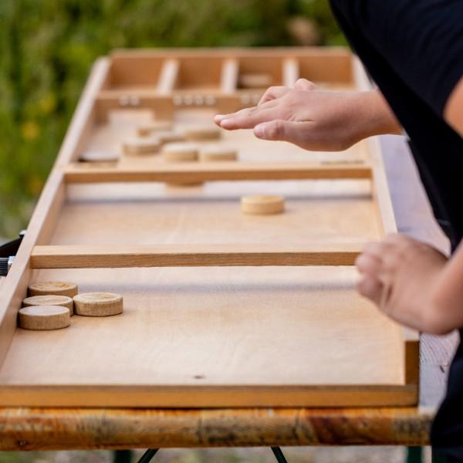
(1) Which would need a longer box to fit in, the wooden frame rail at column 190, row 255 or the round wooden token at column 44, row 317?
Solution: The wooden frame rail
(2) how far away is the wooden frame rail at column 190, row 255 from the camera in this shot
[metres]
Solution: 1.45m
